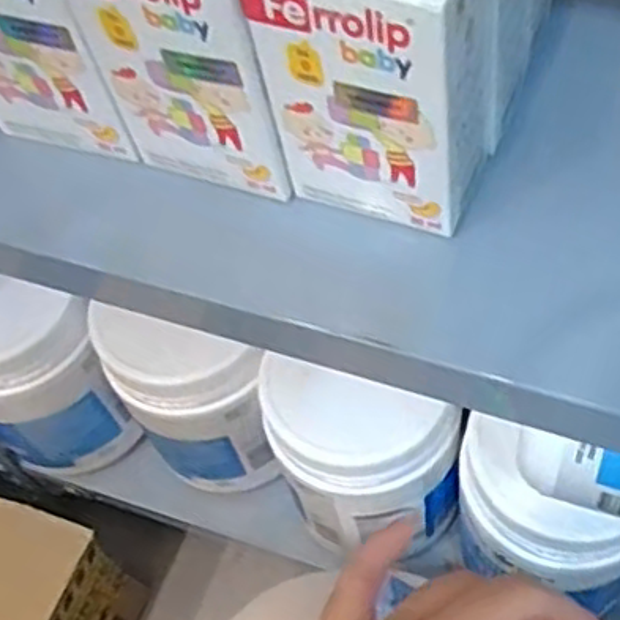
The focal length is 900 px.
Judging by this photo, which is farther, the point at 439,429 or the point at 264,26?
the point at 439,429

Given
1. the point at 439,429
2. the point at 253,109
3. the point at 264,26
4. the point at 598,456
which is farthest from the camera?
the point at 439,429

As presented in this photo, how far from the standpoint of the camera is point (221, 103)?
0.896 ft

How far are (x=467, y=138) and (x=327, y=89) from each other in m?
0.047

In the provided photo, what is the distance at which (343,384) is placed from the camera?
431mm

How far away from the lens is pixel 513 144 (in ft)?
0.995

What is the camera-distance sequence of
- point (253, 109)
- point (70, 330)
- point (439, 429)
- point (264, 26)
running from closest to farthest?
1. point (264, 26)
2. point (253, 109)
3. point (439, 429)
4. point (70, 330)

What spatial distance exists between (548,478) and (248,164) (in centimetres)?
16.3

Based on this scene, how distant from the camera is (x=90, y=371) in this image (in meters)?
0.511

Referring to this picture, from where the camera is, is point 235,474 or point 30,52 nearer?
point 30,52

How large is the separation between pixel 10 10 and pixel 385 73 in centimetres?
12.0

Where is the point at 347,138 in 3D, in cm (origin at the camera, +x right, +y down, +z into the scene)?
(1.1, -5.1, 26.6)

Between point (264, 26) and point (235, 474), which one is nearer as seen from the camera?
point (264, 26)

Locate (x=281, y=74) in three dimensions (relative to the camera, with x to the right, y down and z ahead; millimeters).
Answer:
(-8, -67, 257)

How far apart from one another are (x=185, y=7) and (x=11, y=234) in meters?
0.119

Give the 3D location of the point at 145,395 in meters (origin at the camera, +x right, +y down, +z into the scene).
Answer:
(-0.083, 0.044, 0.469)

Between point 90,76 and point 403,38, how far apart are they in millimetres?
113

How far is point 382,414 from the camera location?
1.397 ft

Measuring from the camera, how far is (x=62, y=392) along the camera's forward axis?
1.676ft

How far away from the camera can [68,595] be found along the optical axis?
1.824 feet

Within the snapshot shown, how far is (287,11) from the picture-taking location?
23.4 cm

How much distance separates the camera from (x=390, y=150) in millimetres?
263

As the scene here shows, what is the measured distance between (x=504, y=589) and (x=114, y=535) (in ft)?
1.491
